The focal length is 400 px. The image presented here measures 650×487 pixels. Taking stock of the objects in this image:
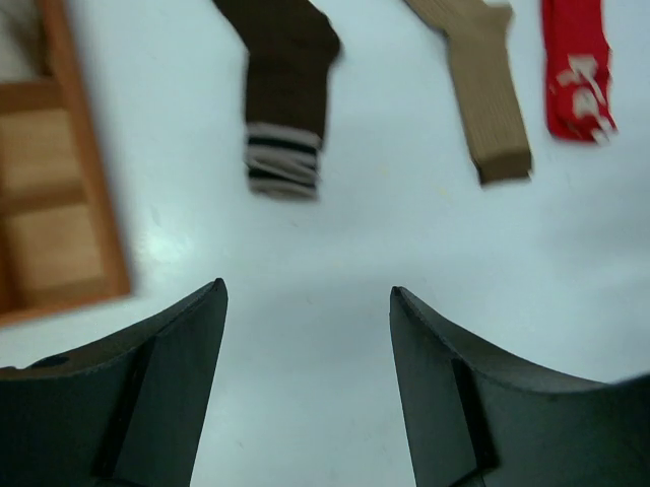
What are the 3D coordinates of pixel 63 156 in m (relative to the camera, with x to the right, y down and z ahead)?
(-0.220, -0.076, 0.333)

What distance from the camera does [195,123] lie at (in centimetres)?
36.9

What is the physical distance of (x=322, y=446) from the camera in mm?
376

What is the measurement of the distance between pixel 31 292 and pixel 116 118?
0.164 metres

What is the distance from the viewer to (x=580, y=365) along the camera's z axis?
456mm

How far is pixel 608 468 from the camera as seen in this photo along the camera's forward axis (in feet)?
0.132

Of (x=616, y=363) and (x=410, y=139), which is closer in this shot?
(x=410, y=139)

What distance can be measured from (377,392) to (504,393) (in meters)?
0.360

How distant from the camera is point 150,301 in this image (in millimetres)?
348

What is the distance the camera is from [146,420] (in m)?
0.085

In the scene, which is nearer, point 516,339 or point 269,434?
point 269,434

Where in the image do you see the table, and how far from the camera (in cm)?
(335, 244), 39.3 cm

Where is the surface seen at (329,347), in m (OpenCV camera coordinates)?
(0.006, 0.098, 0.384)

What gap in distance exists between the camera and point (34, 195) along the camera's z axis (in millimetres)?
327

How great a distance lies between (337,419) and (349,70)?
1.153ft

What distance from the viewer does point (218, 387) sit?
0.356m

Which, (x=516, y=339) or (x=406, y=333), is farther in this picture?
(x=516, y=339)

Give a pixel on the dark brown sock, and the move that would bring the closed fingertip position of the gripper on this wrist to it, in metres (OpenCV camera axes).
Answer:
(289, 72), offset (-0.026, -0.185, 0.233)

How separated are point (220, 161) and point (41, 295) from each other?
18.7 cm
